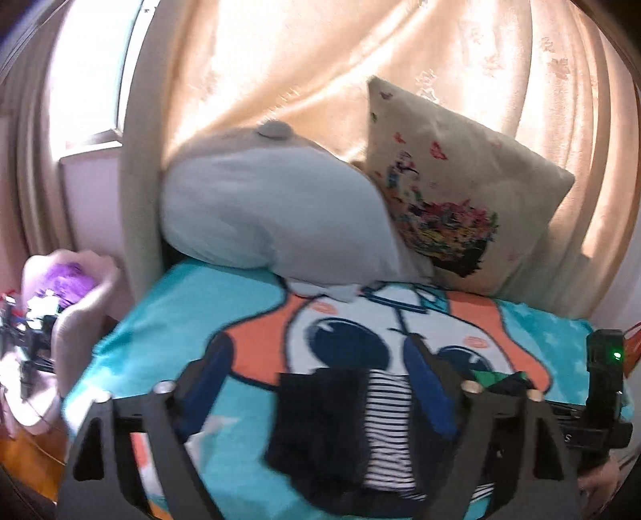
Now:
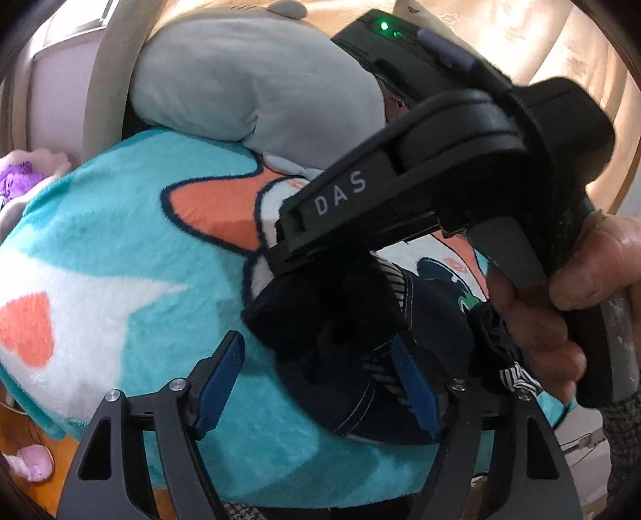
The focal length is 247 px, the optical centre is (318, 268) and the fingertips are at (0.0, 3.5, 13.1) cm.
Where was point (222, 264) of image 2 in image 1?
[256, 400]
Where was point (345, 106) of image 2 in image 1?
[348, 230]
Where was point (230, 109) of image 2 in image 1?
[247, 245]
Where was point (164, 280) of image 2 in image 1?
[217, 415]
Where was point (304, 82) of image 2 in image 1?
[307, 215]
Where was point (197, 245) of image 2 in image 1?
[237, 385]
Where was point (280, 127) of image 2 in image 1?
[295, 258]
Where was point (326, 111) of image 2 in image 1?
[332, 238]
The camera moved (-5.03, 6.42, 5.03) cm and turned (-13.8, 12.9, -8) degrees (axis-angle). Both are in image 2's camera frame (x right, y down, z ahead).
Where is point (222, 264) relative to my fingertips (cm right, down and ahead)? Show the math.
Same point in image 1: (256, 400)
Lens distortion: too large to triangulate
Estimated depth ~ 15.2 cm
Right of the camera ~ -6.2 cm
Down from the camera ~ -0.3 cm
Offset = (right, down, depth) - fingertips = (-6.2, -0.3, 15.2) - (0.0, 3.5, 13.1) = (-6.2, -3.8, 2.1) cm
Between the fingers? no
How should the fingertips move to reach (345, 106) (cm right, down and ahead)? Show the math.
Same point in image 1: (348, 230)
Lens distortion: too large to triangulate
Estimated depth ~ 24.3 cm
Right of the camera ~ 3.1 cm
Down from the camera ~ -19.0 cm
Offset = (right, down, depth) - fingertips = (3.1, -19.0, 24.3) - (0.0, 3.5, 13.1) = (3.1, -22.5, 11.2) cm
Between the fingers? no
